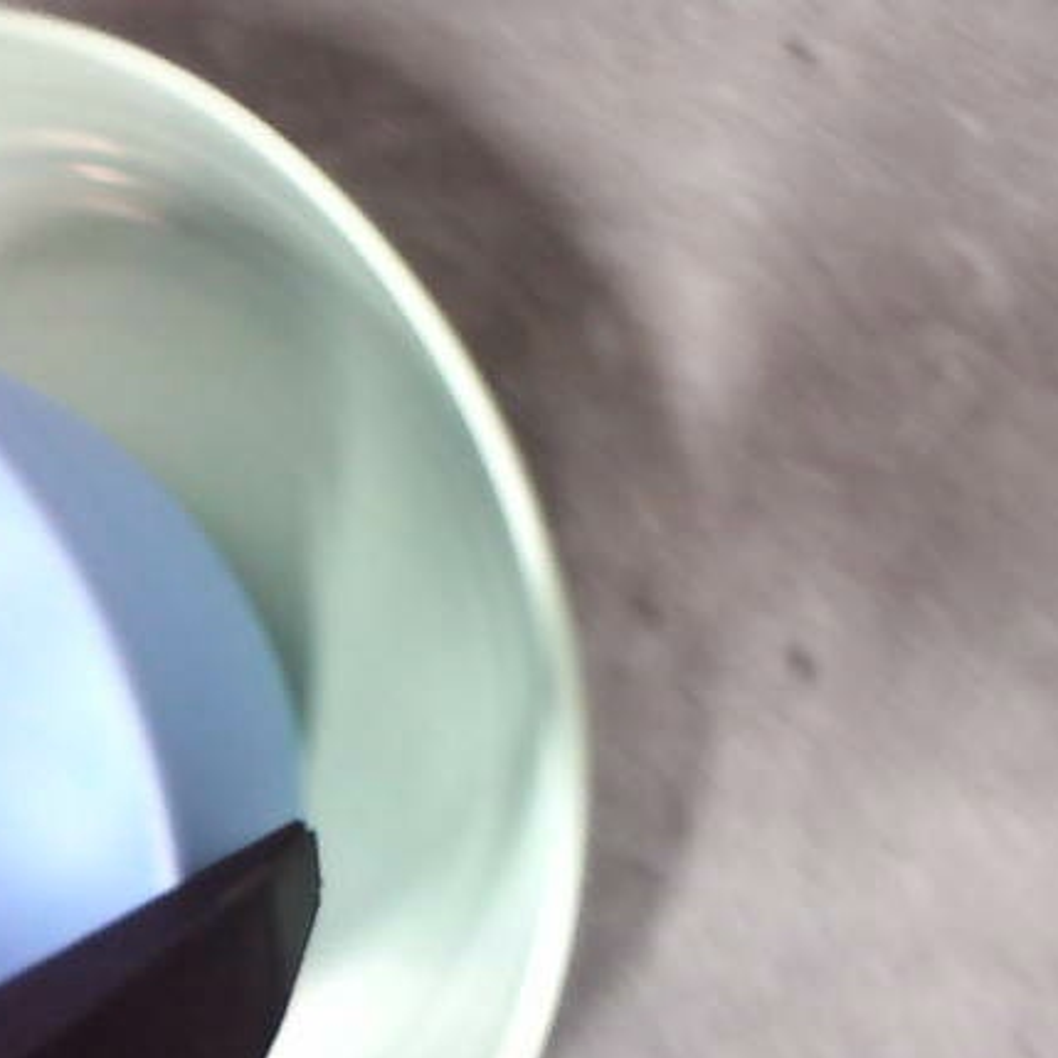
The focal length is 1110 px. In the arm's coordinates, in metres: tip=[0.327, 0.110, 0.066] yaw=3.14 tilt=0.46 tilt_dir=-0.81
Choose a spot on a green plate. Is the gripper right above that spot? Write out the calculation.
Green plate: at (112, 235)
Spot straight below the gripper: (789, 785)
Gap right in the image ~ -0.108 m
Gap up in the image ~ 0.081 m
Image right, in the arm's axes = (cos(yaw), sin(yaw)) = (cos(3.14), sin(3.14)) = (-1.000, 0.002)
Image up, in the arm's axes = (-sin(yaw), cos(yaw)) = (-0.002, -1.000)
Move = gap right * image right + gap up * image up = -0.108 * (-1.000, 0.002) + 0.081 * (-0.002, -1.000) = (0.108, -0.081) m
Target = tip + move = (0.327, 0.110) + (0.108, -0.081) = (0.435, 0.029) m
Distance to move = sqrt(0.108**2 + (-0.081)**2) = 0.135 m
Lined up (within 0.02 m)? 0.135 >= 0.02, so no
